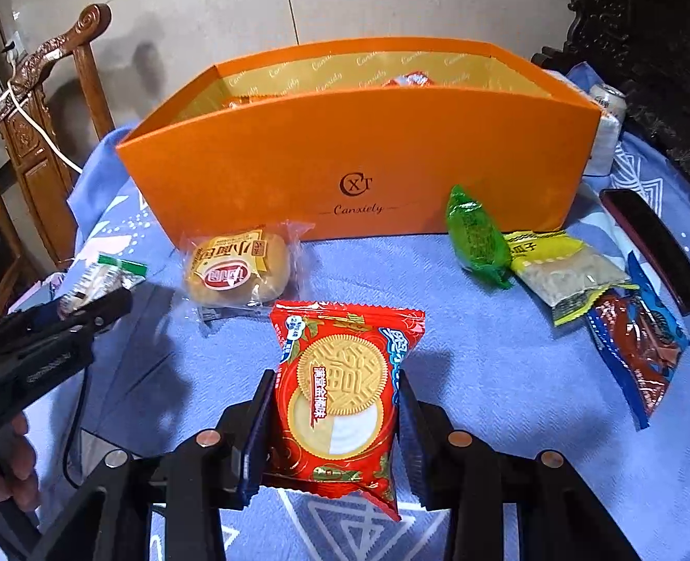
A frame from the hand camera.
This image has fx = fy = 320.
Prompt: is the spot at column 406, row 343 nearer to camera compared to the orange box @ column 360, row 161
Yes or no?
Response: Yes

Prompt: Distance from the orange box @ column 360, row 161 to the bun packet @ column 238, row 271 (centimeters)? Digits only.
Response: 10.1

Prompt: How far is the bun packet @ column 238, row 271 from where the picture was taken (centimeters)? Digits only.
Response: 18.9

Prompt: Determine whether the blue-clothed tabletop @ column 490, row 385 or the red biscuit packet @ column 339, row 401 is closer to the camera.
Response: red biscuit packet

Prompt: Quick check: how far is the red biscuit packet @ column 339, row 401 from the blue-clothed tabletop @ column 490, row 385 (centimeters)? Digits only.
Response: 10.9

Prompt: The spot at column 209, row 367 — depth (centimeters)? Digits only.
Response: 18.9

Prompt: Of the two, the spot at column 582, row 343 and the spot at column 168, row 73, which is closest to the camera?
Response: spot at column 582, row 343

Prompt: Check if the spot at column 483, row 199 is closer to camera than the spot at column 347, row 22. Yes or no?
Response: Yes

